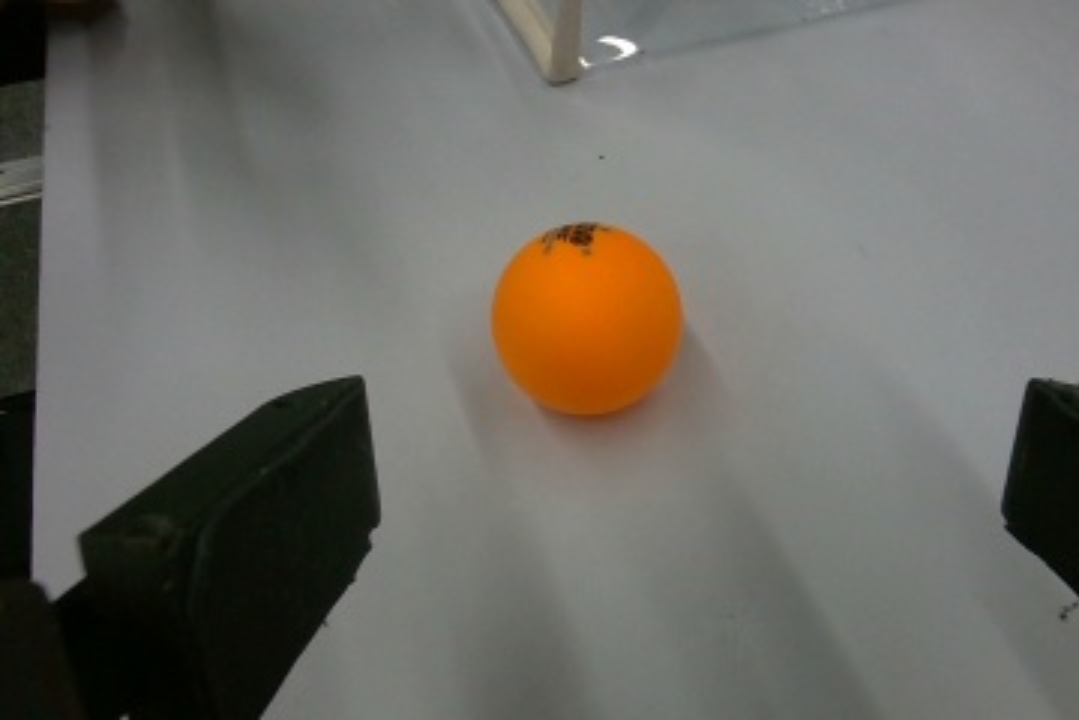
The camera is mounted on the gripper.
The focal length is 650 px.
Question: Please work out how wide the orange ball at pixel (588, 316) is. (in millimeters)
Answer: It's about 37 millimeters across.

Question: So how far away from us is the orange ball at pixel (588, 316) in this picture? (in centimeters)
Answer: The depth is 12.0 centimeters.

